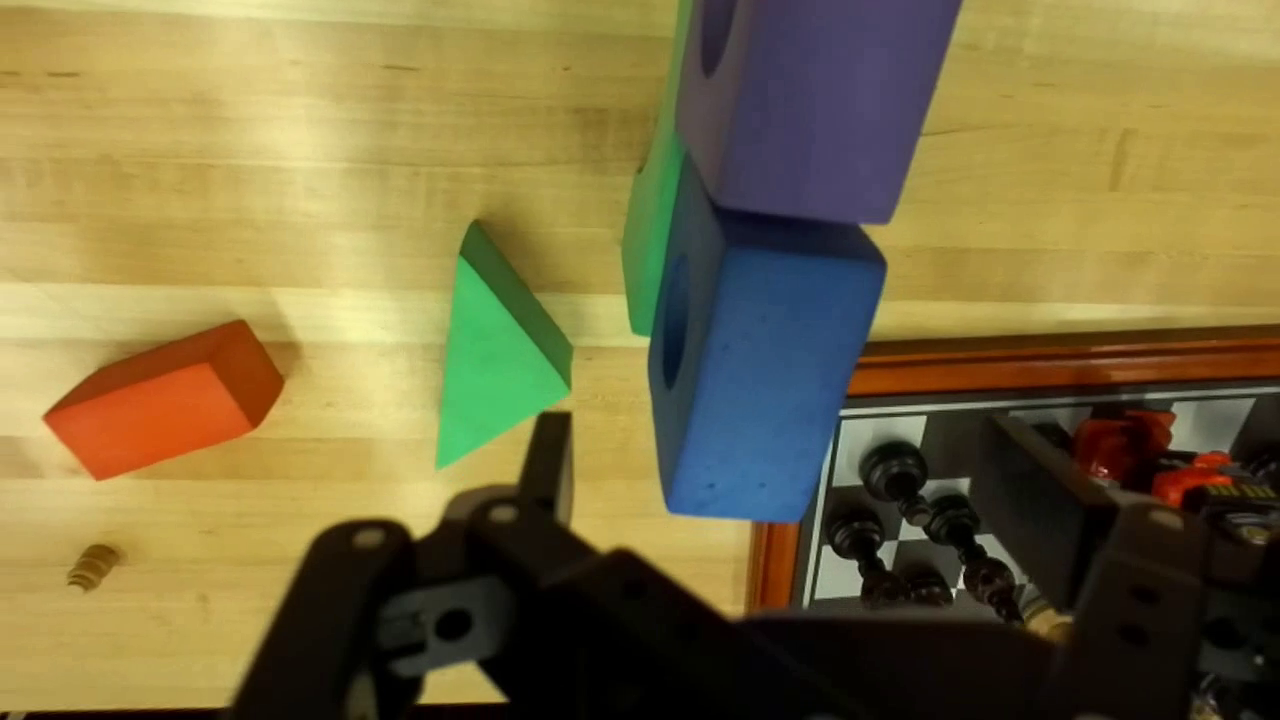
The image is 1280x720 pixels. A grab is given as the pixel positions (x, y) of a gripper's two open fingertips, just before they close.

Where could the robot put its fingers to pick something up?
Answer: [[46, 532], [150, 584]]

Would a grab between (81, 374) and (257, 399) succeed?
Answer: No

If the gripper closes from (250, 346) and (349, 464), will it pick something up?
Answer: No

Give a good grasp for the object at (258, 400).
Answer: [[117, 313], [240, 447]]

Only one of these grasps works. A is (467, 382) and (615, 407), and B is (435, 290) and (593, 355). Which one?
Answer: B

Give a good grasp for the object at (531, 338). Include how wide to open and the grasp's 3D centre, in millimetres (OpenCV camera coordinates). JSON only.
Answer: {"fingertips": [[430, 330], [597, 356]], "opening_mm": 72, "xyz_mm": [-54, -7, 319]}

